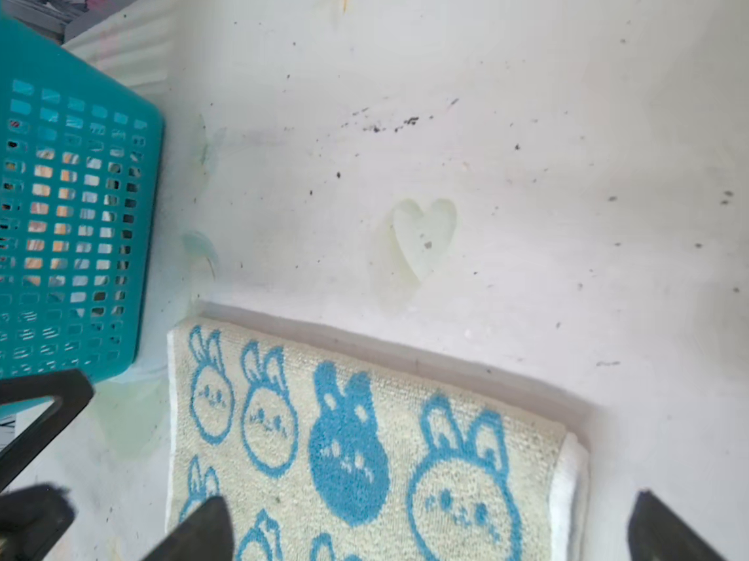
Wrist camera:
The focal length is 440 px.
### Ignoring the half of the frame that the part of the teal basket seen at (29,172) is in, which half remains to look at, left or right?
right

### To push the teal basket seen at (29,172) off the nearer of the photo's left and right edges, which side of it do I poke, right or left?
right

